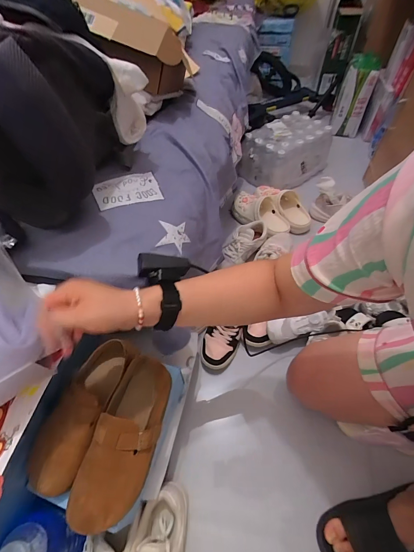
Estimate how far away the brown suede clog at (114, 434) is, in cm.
44.3
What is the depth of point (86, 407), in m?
0.443
